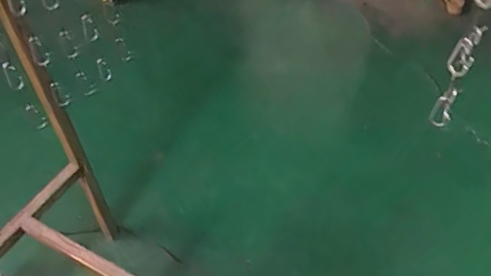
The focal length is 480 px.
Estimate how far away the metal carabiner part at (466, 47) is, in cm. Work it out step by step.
Opposite edges: (479, 26), (452, 79)
Physical size: about 4.9 cm
Size in pixels = sqrt((479 - 452)^2 + (79 - 26)^2) = 59 px
Depth = focal length * physical size / size in pixels = 480 * 4.9 / 59 = 39.9 cm
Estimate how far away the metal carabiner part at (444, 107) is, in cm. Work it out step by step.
Opposite edges: (454, 88), (435, 126)
Physical size: about 4.0 cm
Size in pixels = sqrt((454 - 435)^2 + (126 - 88)^2) = 42 px
Depth = focal length * physical size / size in pixels = 480 * 4.0 / 42 = 45.7 cm
